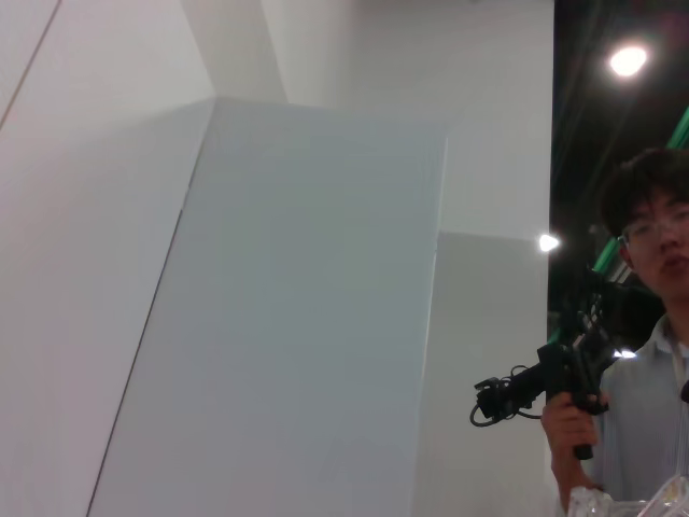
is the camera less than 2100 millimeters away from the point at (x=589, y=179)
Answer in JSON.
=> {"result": false}
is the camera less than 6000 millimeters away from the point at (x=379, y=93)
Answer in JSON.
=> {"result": true}
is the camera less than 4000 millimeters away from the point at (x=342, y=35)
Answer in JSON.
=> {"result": true}
